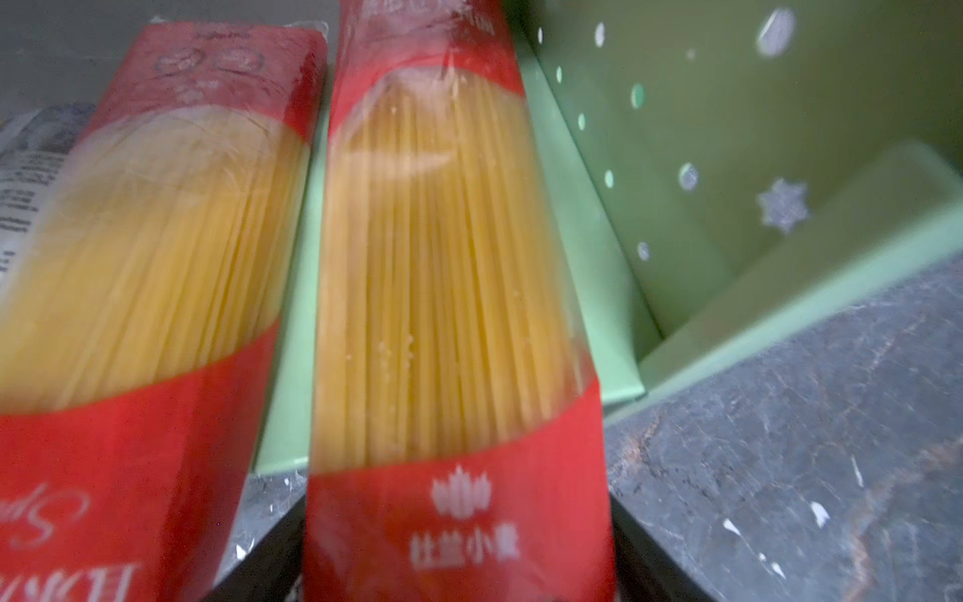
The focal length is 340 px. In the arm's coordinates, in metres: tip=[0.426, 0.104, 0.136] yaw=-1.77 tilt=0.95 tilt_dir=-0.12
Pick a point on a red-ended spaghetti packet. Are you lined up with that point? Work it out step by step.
Red-ended spaghetti packet: pixel (142, 285)
Spot straight below the gripper: (456, 493)
Gap right in the image ≈ -0.088 m
Gap up in the image ≈ 0.052 m
Image right, in the arm's axes = (cos(yaw), sin(yaw)) = (cos(-1.77), sin(-1.77)) = (-0.198, -0.980)
Image up, in the arm's axes = (-sin(yaw), cos(yaw)) = (0.980, -0.198)
Move = gap right × image right + gap up × image up = -0.088 × (-0.198, -0.980) + 0.052 × (0.980, -0.198) = (0.068, 0.076) m
Target = tip + move = (0.426, 0.104) + (0.068, 0.076) = (0.494, 0.180) m
Length of the move = √(0.068² + 0.076²) = 0.102 m
Lined up (within 0.02 m)? 0.102 ≥ 0.02, so no
